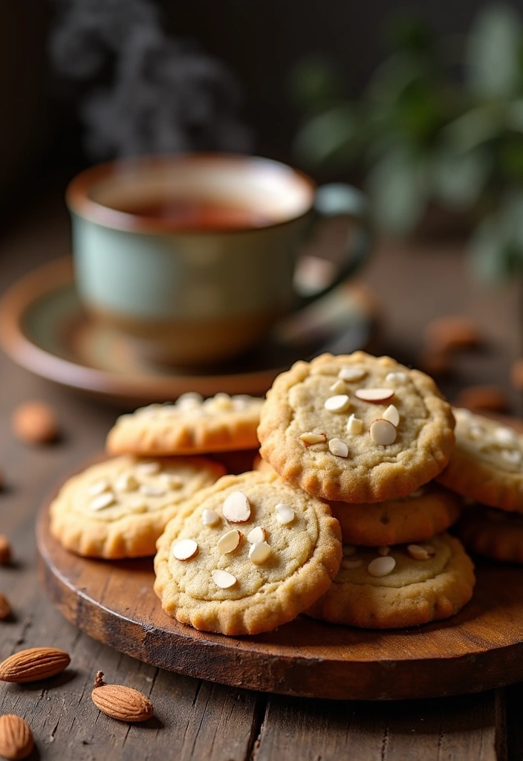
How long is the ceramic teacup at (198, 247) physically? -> I'd say 0.128 m.
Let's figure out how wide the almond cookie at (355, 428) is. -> 0.061 m, roughly.
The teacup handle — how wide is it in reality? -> Just about 0.027 m.
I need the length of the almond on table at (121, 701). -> About 0.019 m.
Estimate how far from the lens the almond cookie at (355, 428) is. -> Looks like 0.457 m.
